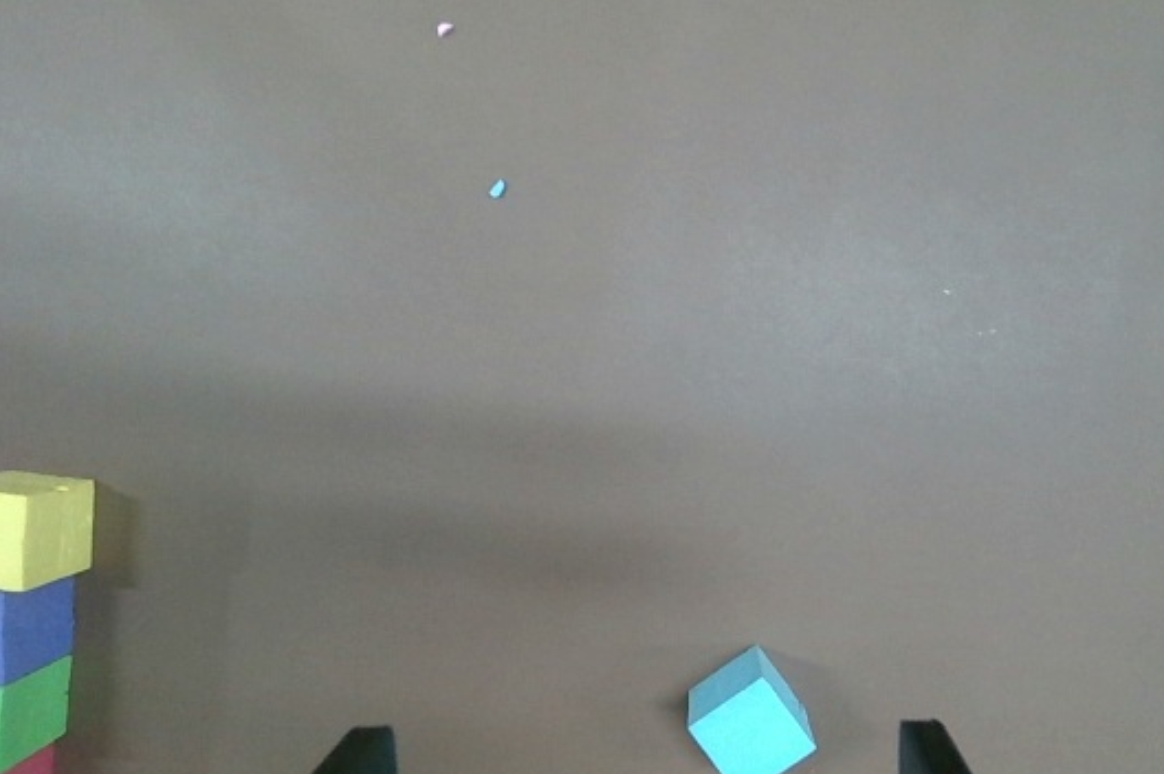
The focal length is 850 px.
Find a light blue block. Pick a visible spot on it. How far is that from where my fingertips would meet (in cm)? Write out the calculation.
Where the fingertips would meet: at (651, 733), depth ≈ 16.4 cm
Light blue block: at (749, 722), depth ≈ 52.7 cm
Ahead = object depth − fingertip depth = 52.7 − 16.4 = 36.3 cm
Right of the fingertips ≈ 3.7 cm
Down from the fingertips ≈ 12.6 cm
Distance = √(ahead² + right² + down²) = √(36.3² + 3.7² + 12.6²) = 38.6 cm
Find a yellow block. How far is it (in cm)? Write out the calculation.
Location: (45, 509)
Edges: (46, 476), (46, 581)
Span in pixels = 581 − 476 = 105 px
Real span ≈ 7.0 cm
Distance = focal length × real span / span in pixels = 850 × 7.0 / 105 = 56.7 cm
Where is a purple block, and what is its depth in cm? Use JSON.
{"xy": [34, 618], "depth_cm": 55.2}
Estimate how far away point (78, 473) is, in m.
0.581
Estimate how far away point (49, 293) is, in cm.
57.1
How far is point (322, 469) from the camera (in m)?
0.579
